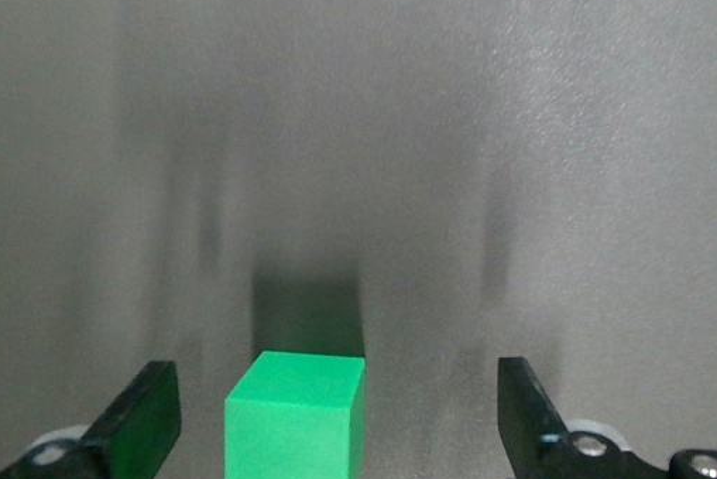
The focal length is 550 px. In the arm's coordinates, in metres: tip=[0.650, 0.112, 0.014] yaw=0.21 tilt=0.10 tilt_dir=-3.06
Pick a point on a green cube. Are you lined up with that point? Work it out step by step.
Green cube: pixel (294, 433)
Where the gripper would land: (339, 395)
Error right in the image ≈ -0.009 m
Error up in the image ≈ -0.002 m
Image right, in the arm's axes = (cos(yaw), sin(yaw)) = (cos(0.21), sin(0.21)) = (0.978, 0.208)
Image up, in the arm's axes = (-sin(yaw), cos(yaw)) = (-0.208, 0.978)
Move = error right × image right + error up × image up = -0.009 × (0.978, 0.208) + (-0.002) × (-0.208, 0.978) = (-0.008, -0.004) m
New position = tip + move = (0.650, 0.112) + (-0.008, -0.004) = (0.642, 0.108) m
Length of the move = √((-0.008)² + (-0.004)²) = 0.009 m
Lined up (within 0.02 m)? 0.009 < 0.02, so yes
